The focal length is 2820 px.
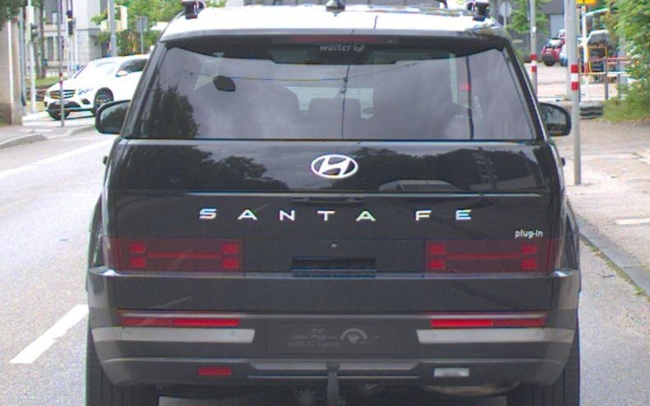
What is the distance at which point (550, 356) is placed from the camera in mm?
9920

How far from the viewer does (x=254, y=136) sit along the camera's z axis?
9.80 m

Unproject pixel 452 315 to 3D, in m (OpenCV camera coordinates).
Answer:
(0.45, 0.39, 9.88)

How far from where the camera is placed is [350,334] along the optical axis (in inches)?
390

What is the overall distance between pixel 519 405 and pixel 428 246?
0.70 meters

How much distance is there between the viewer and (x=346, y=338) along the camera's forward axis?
9.88 m

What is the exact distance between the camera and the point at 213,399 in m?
9.95

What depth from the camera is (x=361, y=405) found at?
1059 centimetres

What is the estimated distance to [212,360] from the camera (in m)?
9.88

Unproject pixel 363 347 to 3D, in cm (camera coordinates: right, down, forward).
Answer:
(14, 50, 989)

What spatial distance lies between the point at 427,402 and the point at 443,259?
0.50 metres

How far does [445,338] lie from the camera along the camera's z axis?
31.7 ft

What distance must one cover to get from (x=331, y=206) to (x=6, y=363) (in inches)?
170

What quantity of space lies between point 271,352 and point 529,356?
0.93 m

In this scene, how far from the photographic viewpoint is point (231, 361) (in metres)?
9.86

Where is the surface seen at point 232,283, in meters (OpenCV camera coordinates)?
(-0.32, 0.28, 9.89)
